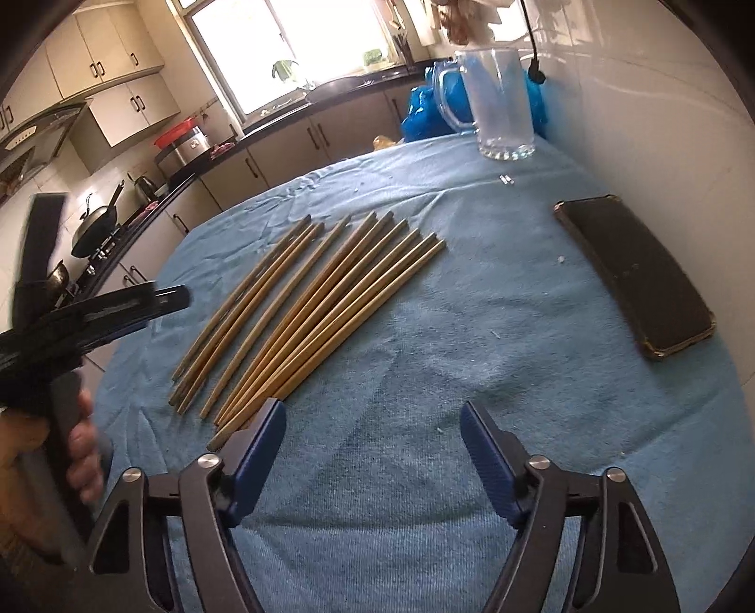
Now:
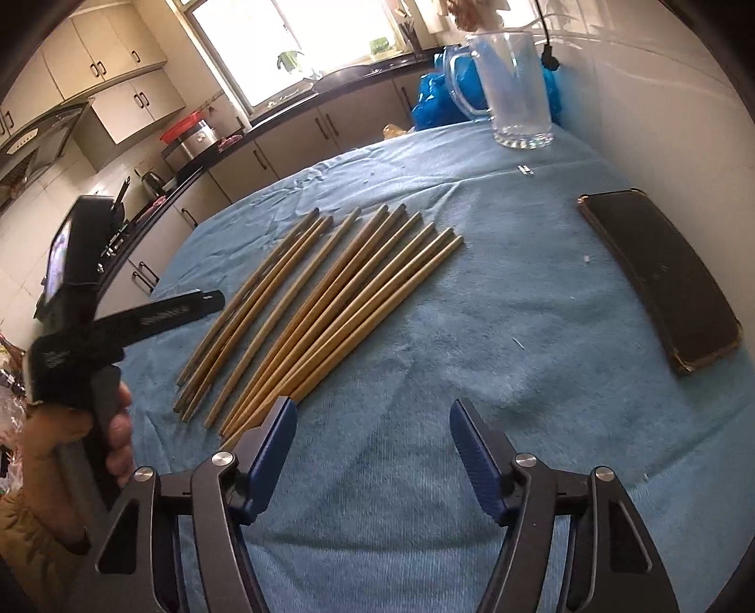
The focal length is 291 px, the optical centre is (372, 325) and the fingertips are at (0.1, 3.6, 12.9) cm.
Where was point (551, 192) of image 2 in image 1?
[531, 199]
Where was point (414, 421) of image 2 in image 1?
[399, 405]
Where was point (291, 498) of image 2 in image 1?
[283, 481]
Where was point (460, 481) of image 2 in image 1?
[444, 459]
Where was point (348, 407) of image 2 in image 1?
[338, 394]
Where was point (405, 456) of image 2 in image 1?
[391, 436]
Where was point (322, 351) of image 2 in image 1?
[313, 345]
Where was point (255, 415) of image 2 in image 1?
[249, 405]
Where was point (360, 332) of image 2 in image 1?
[349, 327]
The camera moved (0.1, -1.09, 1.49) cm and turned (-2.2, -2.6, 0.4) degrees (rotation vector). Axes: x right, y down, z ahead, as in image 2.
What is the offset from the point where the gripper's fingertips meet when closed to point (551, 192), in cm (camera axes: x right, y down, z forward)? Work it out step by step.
In image 1: (531, 199)
Lens distortion: too large to triangulate
Estimated depth ≈ 20.0 cm
Right of the camera ≈ 15.8 cm
Down from the camera ≈ -11.7 cm
From the fingertips = (right, down, depth) - fingertips = (15.8, -11.7, 20.0) - (0.1, 3.6, 12.9) = (15.7, -15.3, 7.1) cm
Between the fingers? no
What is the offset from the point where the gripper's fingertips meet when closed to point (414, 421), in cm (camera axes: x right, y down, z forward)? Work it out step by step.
In image 1: (399, 405)
Lens distortion: small
Without the rotation = (399, 405) rotated by (2.2, 2.6, -0.4) degrees = (413, 393)
Parallax in y = 393 - 421 = -28 px
Pixels from centre = 393 - 325 = 68 px
Depth = (focal length * move down - pixels from centre * move ahead) / parallax = (291 * (-1.09) - 68 * 1.49) / (-28) = (-317.19 - 101.32) / (-28) = -418.51 / (-28) = 14.9 cm
Right of the camera ≈ 2.3 cm
Down from the camera ≈ 5.1 cm
From the fingertips = (right, down, depth) - fingertips = (2.3, 5.1, 14.9) - (0.1, 3.6, 12.9) = (2.2, 1.5, 2.0) cm
Between the fingers? no
